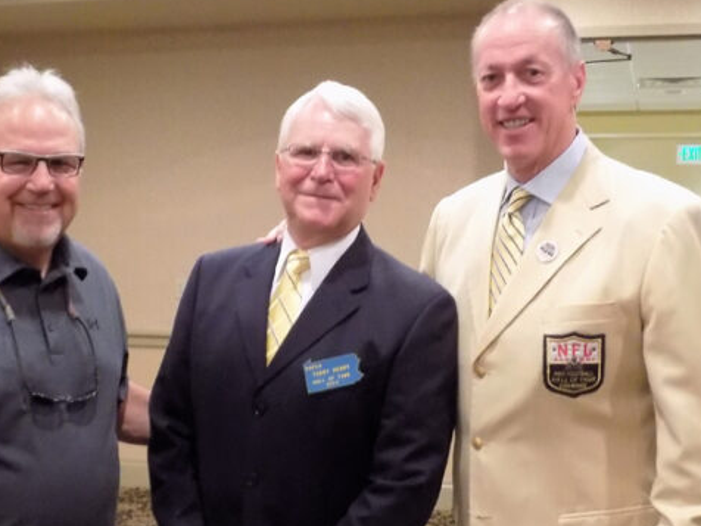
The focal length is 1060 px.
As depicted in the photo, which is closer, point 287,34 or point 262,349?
point 262,349

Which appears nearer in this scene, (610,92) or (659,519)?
(659,519)

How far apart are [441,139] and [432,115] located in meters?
0.14

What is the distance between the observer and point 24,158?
5.52 feet

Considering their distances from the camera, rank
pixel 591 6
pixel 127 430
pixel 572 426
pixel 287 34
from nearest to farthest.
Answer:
pixel 572 426, pixel 127 430, pixel 591 6, pixel 287 34

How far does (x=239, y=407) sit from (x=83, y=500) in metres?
0.31

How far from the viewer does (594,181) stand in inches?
67.2

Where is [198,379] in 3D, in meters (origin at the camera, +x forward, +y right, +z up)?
(1.74, -0.25, -0.19)

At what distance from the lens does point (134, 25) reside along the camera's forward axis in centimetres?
608

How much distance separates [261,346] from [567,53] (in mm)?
666

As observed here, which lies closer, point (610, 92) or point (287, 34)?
point (287, 34)

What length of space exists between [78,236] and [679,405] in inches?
207

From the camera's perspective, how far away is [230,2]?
215 inches

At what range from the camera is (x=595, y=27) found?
192 inches

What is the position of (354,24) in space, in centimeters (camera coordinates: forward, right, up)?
(594, 1, 131)

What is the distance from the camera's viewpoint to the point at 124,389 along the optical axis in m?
2.03

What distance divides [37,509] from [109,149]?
4.88 meters

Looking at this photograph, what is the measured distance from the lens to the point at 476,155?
5.78 meters

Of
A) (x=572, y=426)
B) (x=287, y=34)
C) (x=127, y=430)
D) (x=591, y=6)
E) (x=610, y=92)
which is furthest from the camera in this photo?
(x=610, y=92)

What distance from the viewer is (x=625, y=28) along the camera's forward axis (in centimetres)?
486

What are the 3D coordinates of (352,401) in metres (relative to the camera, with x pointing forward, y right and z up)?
(1.65, 0.00, -0.22)

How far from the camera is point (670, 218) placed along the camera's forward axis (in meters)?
1.61

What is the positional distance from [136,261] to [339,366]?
4.84 metres
